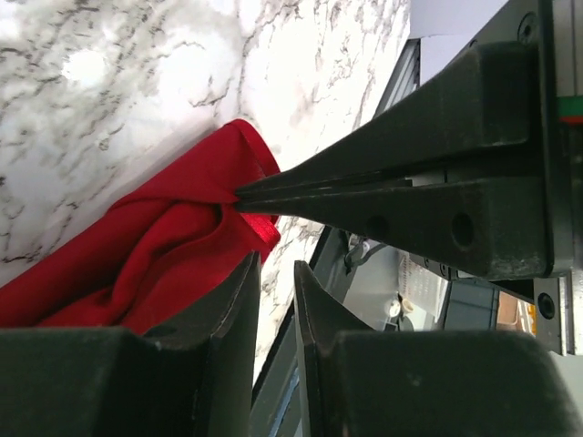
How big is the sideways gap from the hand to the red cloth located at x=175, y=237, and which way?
Left 1.7 in.

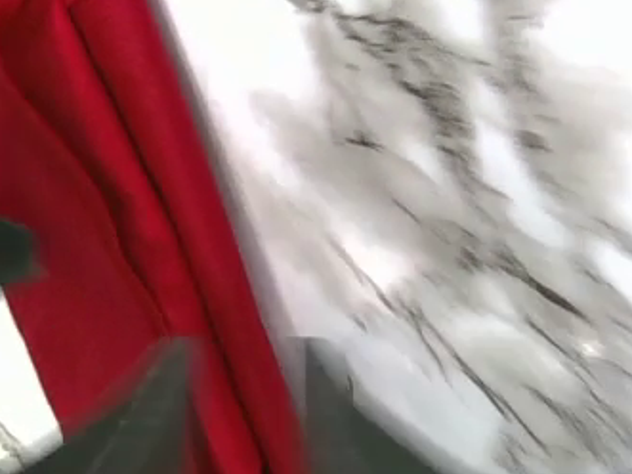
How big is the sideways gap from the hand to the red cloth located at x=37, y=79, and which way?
Left 2.0 in.

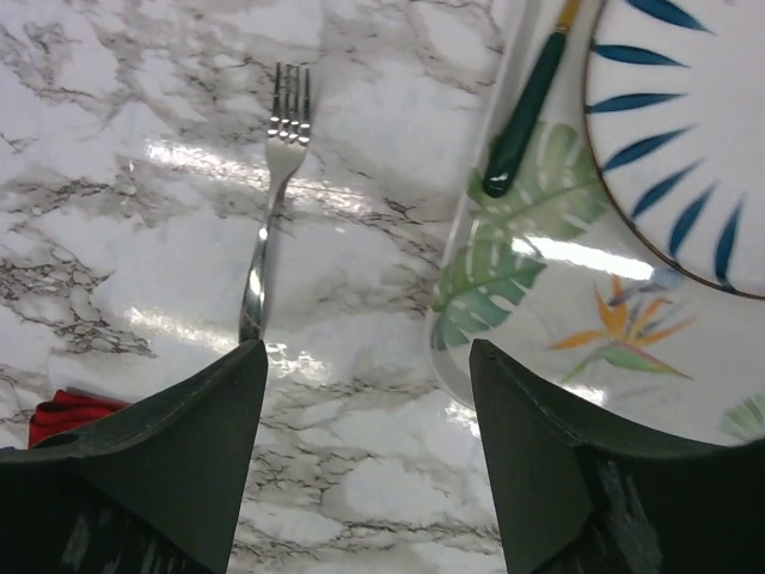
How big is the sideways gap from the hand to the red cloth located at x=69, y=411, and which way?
Left 7.4 in.

